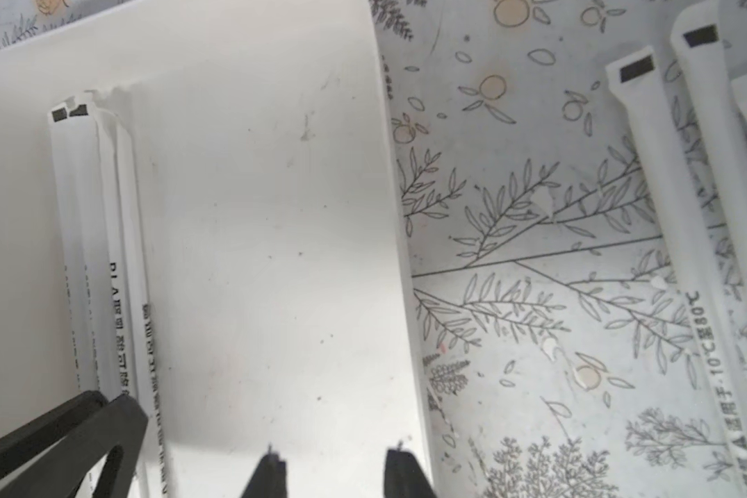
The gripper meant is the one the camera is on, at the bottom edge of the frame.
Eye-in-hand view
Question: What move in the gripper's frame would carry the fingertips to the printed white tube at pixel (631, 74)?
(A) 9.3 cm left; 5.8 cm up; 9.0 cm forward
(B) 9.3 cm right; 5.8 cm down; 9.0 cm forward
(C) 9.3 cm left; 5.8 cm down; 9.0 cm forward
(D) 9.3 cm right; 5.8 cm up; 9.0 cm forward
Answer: D

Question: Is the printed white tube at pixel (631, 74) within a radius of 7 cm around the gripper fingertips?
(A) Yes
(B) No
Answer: B

